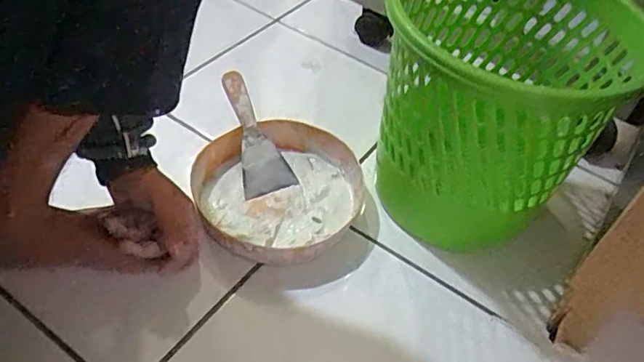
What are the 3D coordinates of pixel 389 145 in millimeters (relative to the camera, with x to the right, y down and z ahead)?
(74, -39, 597)

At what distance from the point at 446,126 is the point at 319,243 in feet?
0.594

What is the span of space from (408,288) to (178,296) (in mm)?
246

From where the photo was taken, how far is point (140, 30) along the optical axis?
399 mm

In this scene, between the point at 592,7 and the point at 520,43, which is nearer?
the point at 592,7

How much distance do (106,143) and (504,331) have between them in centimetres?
45.6

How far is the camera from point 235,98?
2.203 ft

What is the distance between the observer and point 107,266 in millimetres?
546

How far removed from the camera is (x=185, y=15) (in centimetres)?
40.0

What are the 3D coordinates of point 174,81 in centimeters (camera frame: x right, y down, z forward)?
(-11.5, -7.7, 42.3)

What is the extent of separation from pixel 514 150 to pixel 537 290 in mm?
190

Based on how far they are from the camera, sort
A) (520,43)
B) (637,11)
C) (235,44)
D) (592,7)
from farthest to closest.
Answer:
(235,44) > (520,43) > (592,7) > (637,11)

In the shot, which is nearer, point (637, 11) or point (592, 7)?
point (637, 11)

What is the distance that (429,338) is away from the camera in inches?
22.03

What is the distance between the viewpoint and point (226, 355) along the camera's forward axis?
52.5 centimetres

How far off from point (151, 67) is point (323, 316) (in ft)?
0.993

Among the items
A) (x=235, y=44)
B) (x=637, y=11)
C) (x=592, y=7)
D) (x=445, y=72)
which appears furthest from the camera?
(x=235, y=44)

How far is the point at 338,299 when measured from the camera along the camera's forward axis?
0.578m

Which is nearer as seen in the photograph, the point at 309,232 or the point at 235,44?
the point at 309,232

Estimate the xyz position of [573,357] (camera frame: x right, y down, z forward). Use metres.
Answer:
(0.256, 0.179, 0.553)

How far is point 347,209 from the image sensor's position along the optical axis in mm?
640

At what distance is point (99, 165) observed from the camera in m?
0.567

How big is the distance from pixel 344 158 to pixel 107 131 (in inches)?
10.73
